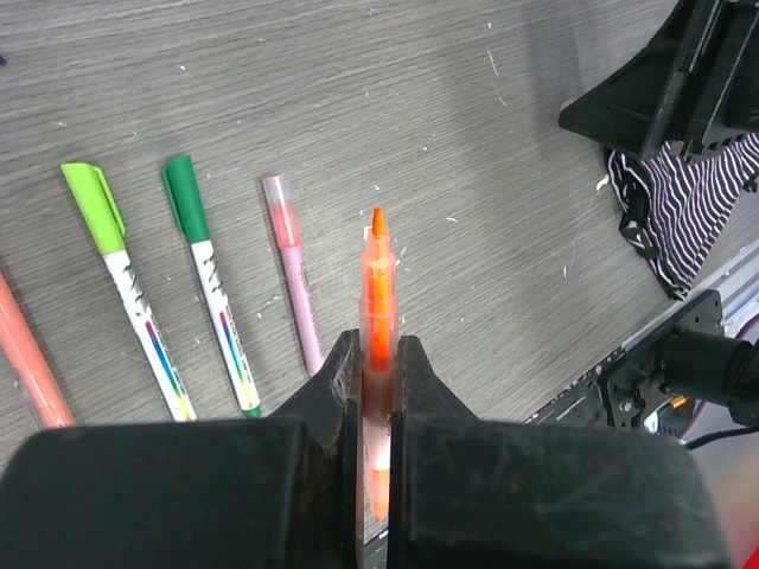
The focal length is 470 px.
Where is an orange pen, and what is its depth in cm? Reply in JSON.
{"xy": [19, 344], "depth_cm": 19.7}
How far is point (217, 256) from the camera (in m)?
0.243
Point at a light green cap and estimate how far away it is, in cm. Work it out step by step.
Position in the image: (85, 178)
Edge pixels: (78, 163), (119, 251)
Size in the image = sqrt((119 - 78)^2 + (251 - 163)^2) = 97 px
Physical size ≈ 4.1 cm
Distance = focal length * physical size / size in the image = 470 * 4.1 / 97 = 19.9 cm
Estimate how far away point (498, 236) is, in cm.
34.0
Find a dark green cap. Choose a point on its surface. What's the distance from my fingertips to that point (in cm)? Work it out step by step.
Where the fingertips would meet: pixel (373, 339), depth ≈ 14.9 cm
Dark green cap: pixel (178, 174), depth ≈ 22.1 cm
Ahead = object depth - fingertip depth = 22.1 - 14.9 = 7.2 cm
Right of the fingertips ≈ -9.4 cm
Down from the fingertips ≈ -7.0 cm
Distance = sqrt(ahead^2 + right^2 + down^2) = sqrt(7.2^2 + (-9.4)^2 + (-7.0)^2) = 13.8 cm
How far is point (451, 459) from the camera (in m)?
0.033
